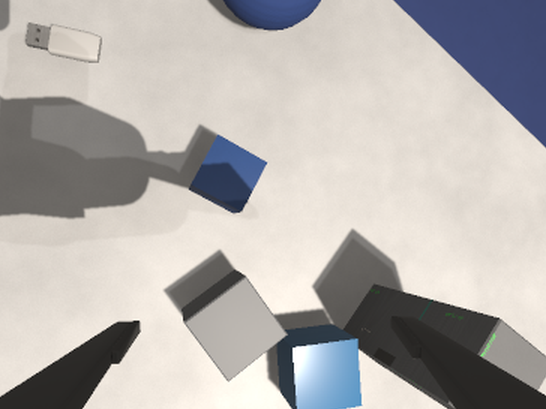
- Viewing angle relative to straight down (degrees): 14
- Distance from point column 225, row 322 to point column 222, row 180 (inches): 3.0
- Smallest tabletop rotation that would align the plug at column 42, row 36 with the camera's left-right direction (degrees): 8
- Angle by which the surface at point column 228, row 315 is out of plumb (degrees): 90
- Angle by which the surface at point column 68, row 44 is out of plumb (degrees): 89
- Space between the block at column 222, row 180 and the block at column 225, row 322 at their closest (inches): 1.4
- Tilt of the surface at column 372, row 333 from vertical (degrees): 0
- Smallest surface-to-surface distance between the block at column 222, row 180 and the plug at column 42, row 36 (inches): 3.1
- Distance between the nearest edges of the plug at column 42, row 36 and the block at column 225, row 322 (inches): 5.7
